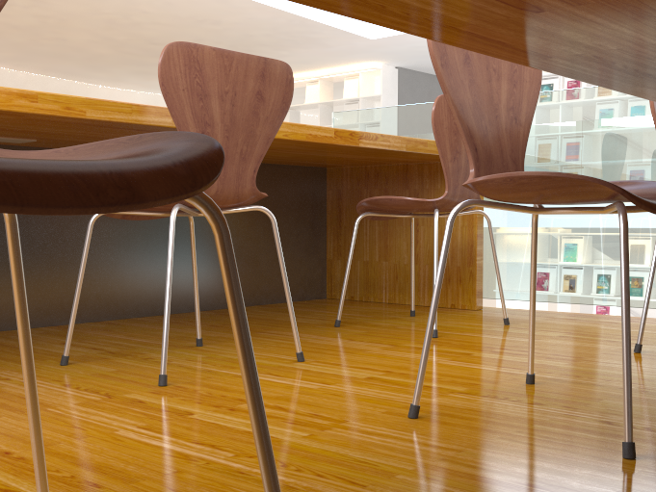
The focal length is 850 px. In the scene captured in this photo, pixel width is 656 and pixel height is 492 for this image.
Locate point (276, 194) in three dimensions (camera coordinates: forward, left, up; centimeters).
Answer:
(340, 20, 21)

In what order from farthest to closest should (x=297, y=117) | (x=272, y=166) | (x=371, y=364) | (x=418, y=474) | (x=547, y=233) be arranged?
1. (x=297, y=117)
2. (x=272, y=166)
3. (x=547, y=233)
4. (x=371, y=364)
5. (x=418, y=474)

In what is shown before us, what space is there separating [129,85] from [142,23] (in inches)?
133

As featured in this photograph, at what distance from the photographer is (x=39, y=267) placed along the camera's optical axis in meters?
2.61

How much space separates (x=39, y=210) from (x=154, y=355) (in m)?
1.66

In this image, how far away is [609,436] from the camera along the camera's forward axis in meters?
1.32

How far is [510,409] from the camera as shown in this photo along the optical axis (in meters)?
1.50

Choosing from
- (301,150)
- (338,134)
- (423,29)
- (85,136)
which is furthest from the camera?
(301,150)

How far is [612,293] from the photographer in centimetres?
301

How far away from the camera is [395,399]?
5.19 ft

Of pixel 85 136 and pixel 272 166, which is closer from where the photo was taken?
pixel 85 136

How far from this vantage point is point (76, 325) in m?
2.66

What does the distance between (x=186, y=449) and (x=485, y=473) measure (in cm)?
42

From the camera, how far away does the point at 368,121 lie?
141 inches

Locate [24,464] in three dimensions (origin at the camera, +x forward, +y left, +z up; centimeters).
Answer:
(113, 41, -30)

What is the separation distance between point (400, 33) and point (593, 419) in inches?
323

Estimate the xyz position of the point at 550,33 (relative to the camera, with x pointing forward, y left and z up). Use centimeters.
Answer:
(105, -27, 26)

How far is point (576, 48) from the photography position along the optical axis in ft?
3.77

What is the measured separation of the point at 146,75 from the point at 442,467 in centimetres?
1127

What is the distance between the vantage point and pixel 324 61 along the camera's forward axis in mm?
10722

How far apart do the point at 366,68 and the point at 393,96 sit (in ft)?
1.73

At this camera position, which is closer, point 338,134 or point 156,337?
point 156,337

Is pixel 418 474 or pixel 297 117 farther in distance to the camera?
pixel 297 117
